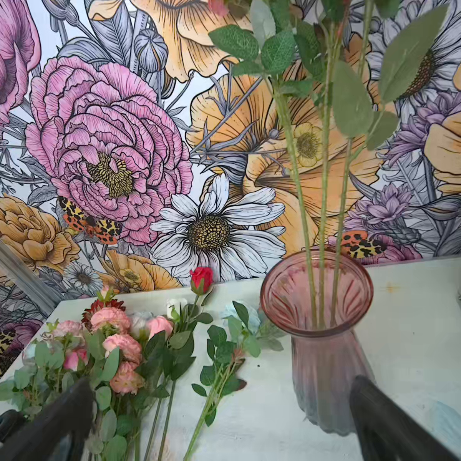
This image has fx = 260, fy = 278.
### Would a student be correct in claiming the camera is closer to the vase @ (330, 360) than to the green stem @ (173, 380)?
yes

### If a scanner moves across this frame right to left, which of the green stem @ (173, 380) or the vase @ (330, 360) gets scanned earlier?
the vase

### To approach the vase @ (330, 360) from the side facing the green stem @ (173, 380), do I come in from the left or right, in the camera view?
left

### If the vase @ (330, 360) gets picked up only if it is not closer to the camera than the green stem @ (173, 380), does the vase @ (330, 360) get picked up?
no

